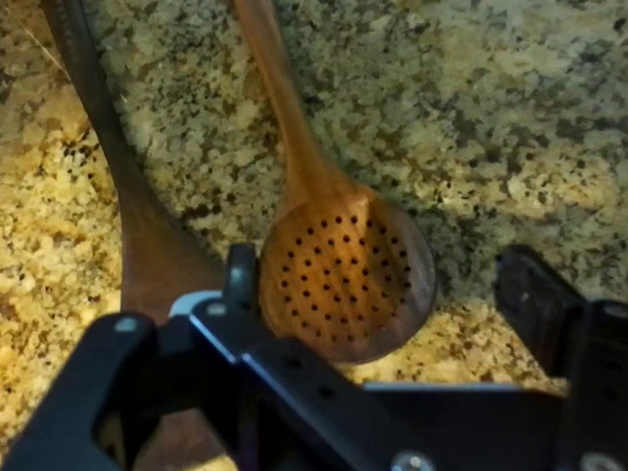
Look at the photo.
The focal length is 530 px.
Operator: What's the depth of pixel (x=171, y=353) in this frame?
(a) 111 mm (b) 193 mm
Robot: a
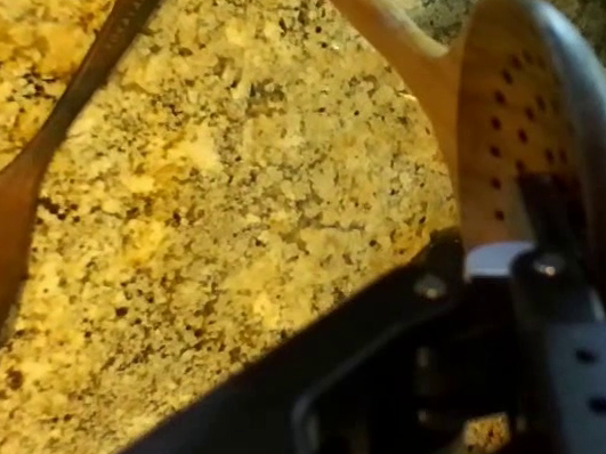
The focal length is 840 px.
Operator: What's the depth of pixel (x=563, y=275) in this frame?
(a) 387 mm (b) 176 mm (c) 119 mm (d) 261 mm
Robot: c
